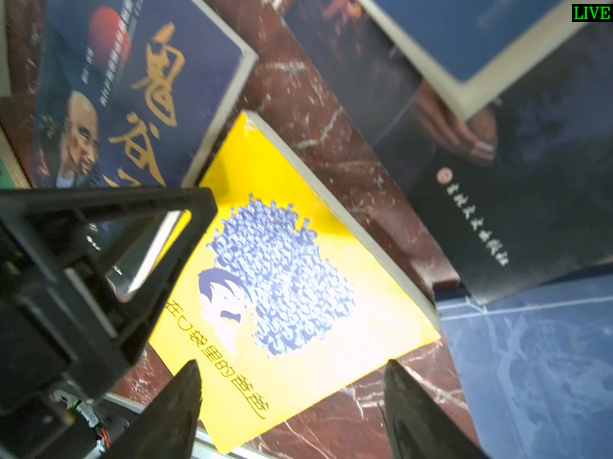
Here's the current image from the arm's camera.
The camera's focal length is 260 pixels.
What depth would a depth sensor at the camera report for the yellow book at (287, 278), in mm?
Somewhere near 154 millimetres.
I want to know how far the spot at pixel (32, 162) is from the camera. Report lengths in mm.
About 219 millimetres from the camera.
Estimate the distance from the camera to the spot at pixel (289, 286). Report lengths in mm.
About 155 millimetres.
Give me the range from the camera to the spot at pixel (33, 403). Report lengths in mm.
Approximately 72 millimetres.
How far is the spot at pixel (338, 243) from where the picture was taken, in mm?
It's about 135 millimetres away.
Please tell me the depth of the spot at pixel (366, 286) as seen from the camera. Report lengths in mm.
About 136 millimetres.
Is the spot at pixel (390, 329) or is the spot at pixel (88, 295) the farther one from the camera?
The spot at pixel (390, 329) is the more distant one.
